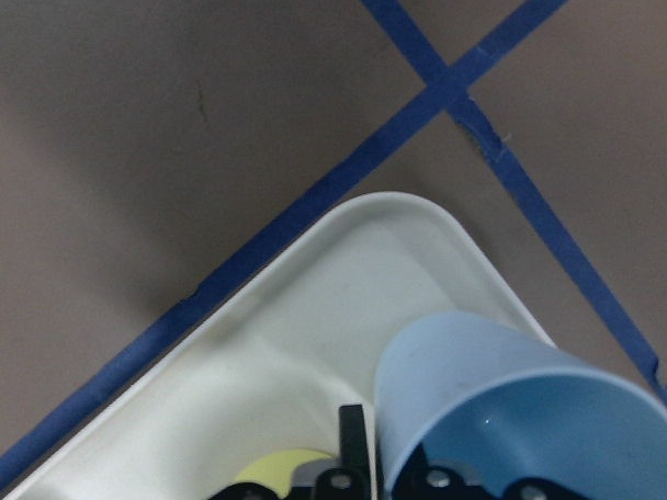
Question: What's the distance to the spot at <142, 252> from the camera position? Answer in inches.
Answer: Looks like 7.1 inches.

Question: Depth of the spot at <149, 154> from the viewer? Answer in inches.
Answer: The spot at <149, 154> sits about 6.9 inches away.

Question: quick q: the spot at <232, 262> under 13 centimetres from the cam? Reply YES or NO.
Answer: NO

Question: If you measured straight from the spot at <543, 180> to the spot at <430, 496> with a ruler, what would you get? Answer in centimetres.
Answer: My estimate is 13.1 centimetres.

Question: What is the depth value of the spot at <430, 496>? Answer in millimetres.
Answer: Approximately 107 millimetres.

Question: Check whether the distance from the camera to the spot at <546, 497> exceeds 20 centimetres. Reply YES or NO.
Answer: NO

